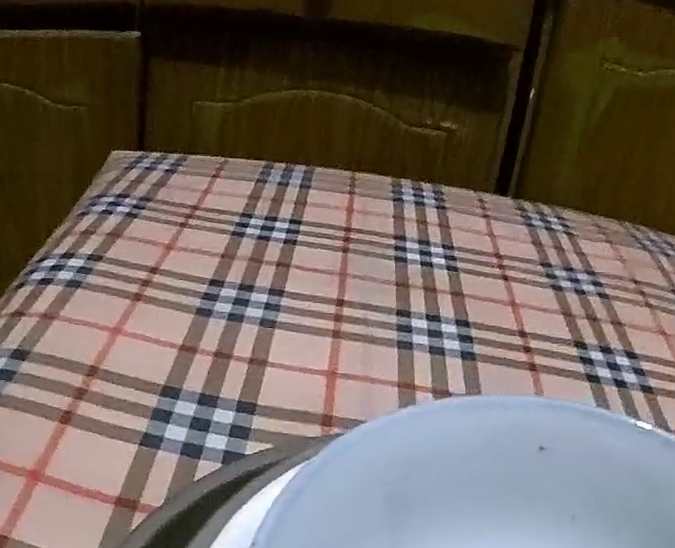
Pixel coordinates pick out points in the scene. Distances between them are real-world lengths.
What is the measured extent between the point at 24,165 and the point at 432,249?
0.502 m

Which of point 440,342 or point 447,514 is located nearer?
point 447,514

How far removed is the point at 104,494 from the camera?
228mm

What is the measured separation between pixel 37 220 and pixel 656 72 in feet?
2.215

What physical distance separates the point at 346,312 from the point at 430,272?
8.1 centimetres

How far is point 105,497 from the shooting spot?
22.7cm

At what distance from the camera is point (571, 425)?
0.160 metres

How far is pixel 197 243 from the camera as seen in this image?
417 millimetres

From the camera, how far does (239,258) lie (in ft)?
1.343

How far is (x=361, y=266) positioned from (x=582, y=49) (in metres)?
0.399

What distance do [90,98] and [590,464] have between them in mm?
675

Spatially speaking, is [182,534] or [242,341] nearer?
[182,534]

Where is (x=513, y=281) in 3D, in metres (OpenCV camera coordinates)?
(0.108, 0.002, 0.438)

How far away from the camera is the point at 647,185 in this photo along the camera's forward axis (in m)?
0.709

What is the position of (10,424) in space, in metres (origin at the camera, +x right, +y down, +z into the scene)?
(-0.122, 0.052, 0.245)

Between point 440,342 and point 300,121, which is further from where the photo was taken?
point 300,121

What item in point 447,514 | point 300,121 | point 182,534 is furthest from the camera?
point 300,121

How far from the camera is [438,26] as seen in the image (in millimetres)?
651

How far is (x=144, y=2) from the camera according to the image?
66.3 centimetres

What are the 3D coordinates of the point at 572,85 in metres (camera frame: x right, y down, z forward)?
(0.231, -0.197, 0.680)

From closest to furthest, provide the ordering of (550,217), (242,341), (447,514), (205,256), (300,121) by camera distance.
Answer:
1. (447,514)
2. (242,341)
3. (205,256)
4. (550,217)
5. (300,121)

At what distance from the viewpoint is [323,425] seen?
11.26 inches

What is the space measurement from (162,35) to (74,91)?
0.358 feet
